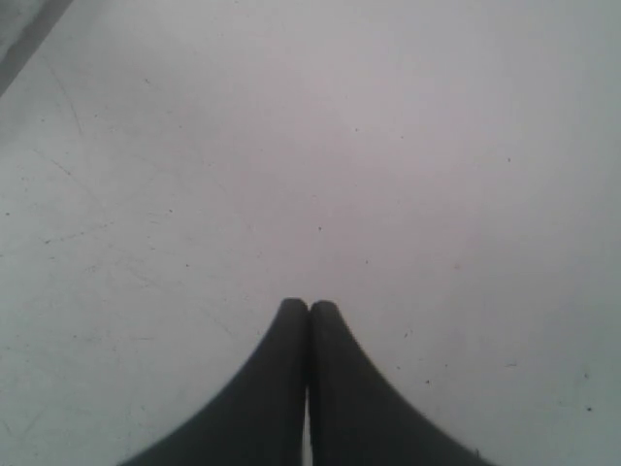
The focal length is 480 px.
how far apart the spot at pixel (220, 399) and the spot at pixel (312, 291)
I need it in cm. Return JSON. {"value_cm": 20.2}
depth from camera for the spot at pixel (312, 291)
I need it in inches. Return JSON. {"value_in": 10.8}
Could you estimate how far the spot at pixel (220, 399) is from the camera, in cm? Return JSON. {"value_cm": 7.4}
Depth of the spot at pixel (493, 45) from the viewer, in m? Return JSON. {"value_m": 0.328}
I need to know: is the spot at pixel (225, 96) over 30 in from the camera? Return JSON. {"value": false}
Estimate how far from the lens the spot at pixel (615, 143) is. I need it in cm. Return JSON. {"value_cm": 32.8}
